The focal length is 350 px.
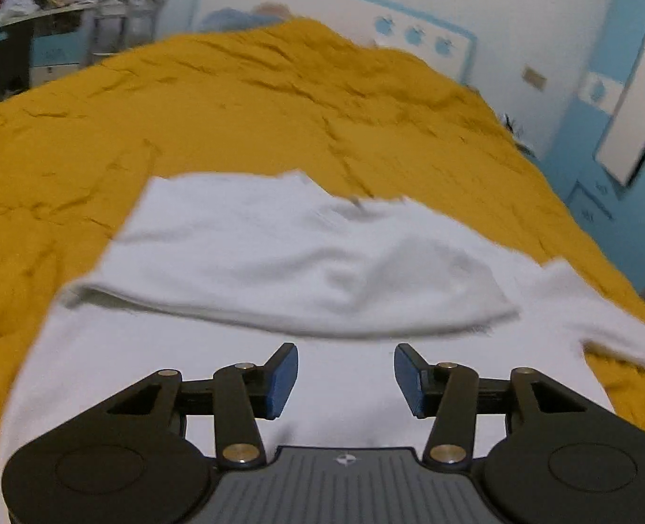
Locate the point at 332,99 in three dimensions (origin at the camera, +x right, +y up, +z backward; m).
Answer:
(0.025, 0.467, -0.938)

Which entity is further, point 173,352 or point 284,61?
point 284,61

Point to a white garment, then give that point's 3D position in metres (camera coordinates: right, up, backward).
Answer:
(297, 254), at (-0.024, 0.007, -0.329)

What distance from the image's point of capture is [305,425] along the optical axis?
0.194 meters

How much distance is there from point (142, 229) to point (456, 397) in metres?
0.319

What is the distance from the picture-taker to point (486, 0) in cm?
132.2

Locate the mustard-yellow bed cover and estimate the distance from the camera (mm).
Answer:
(249, 103), 745 mm

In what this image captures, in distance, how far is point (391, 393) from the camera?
0.229m

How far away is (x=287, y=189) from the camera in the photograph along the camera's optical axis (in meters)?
0.437

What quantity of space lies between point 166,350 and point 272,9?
1816mm

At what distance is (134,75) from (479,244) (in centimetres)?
91.6

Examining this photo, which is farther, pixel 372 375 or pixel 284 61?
pixel 284 61

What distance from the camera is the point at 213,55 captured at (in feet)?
3.263

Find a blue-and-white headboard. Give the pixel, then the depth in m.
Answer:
(419, 37), 1.488 m

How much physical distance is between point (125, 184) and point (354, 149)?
402 millimetres

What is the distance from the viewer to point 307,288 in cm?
29.5

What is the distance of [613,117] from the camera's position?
125.7cm

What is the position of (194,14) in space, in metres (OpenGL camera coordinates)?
(-0.700, 1.314, -1.441)

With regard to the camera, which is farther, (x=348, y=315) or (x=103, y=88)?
(x=103, y=88)

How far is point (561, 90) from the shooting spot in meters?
1.570
